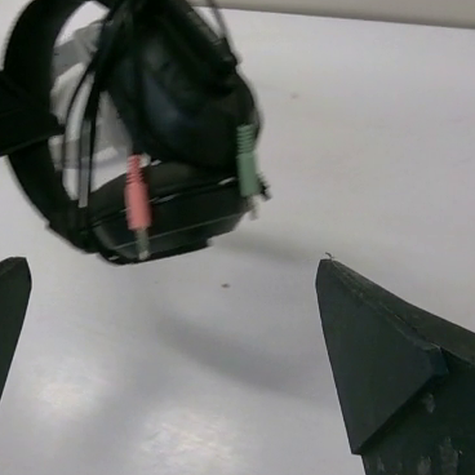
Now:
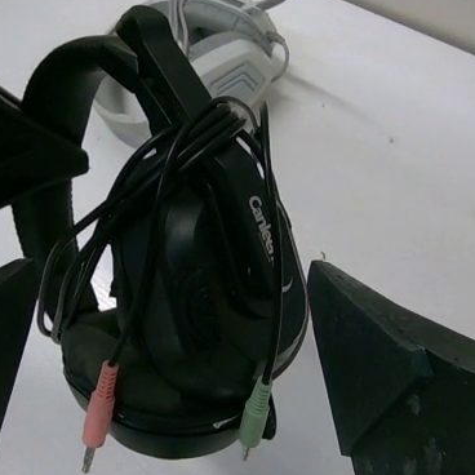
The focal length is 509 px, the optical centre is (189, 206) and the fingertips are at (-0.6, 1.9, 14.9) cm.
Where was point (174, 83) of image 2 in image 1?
out of view
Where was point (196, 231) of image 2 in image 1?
[163, 47]
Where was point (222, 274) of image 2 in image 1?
[191, 74]
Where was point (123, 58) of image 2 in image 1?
out of view
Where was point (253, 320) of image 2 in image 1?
[225, 96]
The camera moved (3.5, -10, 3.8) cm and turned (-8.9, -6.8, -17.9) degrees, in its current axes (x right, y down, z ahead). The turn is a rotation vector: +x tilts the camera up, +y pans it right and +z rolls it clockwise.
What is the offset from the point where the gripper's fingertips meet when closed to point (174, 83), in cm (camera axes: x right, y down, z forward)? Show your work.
Same point in image 1: out of view, so can't triangulate
Depth ≈ 17.0 cm
Right of the camera = (x - centre x) · depth / focal length = (174 - 189) · 17.0 / 509 = -0.5 cm
Down from the camera = (y - centre y) · depth / focal length = (83 - 206) · 17.0 / 509 = -4.1 cm
Offset = (right, down, depth) - fingertips = (-0.5, -4.1, 17.0) - (-0.6, 1.9, 14.9) = (0.1, -6.0, 2.1) cm
Between the fingers? no
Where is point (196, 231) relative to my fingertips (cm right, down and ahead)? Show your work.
Same point in image 1: (163, 47)
Lens distortion: small
Without the rotation = (163, 47) rotated by (8.9, 6.8, 17.9) degrees = (290, -36)
Disparity in y = -36 - 231 = -267 px
Pixels from centre = -36 - 206 = -242 px
Depth = (focal length · move down - pixels from centre · move ahead) / disparity = (509 · (-10) - (-242) · 3.8) / (-267) = (-5090 - (-919.6)) / (-267) = -4170.4 / (-267) = 15.6 cm
Right of the camera = (x - centre x) · depth / focal length = (196 - 189) · 15.6 / 509 = 0.2 cm
Down from the camera = (y - centre y) · depth / focal length = (231 - 206) · 15.6 / 509 = 0.8 cm
Offset = (right, down, depth) - fingertips = (0.2, 0.8, 15.6) - (-0.6, 1.9, 14.9) = (0.8, -1.1, 0.7) cm
Between the fingers? maybe
